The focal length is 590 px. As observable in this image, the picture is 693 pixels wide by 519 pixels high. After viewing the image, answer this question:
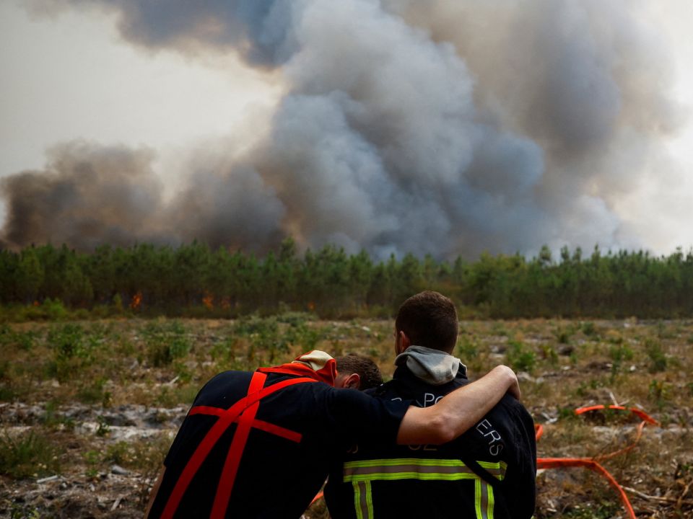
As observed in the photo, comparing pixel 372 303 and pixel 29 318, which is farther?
pixel 372 303

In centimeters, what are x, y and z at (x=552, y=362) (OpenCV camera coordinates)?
(458, 229, 1281)

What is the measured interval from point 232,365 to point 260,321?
978cm

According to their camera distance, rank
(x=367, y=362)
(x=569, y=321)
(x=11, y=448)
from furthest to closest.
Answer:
(x=569, y=321), (x=11, y=448), (x=367, y=362)

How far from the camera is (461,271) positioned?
243 ft

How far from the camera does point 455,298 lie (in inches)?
2243

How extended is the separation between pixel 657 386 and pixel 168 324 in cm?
2041

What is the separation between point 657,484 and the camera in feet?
17.3

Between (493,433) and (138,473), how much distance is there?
15.2 ft

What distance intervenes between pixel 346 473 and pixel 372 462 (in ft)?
0.50

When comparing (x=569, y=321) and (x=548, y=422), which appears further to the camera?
(x=569, y=321)

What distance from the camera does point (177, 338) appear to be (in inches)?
595

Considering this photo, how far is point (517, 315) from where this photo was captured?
45.1 m

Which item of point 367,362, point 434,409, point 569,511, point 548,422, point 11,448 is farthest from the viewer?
point 548,422

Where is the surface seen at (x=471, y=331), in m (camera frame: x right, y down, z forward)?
(4.96, 2.88, 23.02)

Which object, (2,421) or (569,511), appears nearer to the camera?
(569,511)

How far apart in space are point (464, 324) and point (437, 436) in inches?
1151

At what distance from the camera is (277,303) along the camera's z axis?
50.3 metres

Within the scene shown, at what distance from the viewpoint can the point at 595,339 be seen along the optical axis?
18.4 m

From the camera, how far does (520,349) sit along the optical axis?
1407 centimetres

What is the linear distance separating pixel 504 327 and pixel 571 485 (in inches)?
831

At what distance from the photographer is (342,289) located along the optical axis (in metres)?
50.7

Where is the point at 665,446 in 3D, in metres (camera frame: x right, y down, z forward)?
(3.59, 2.11, 6.38)
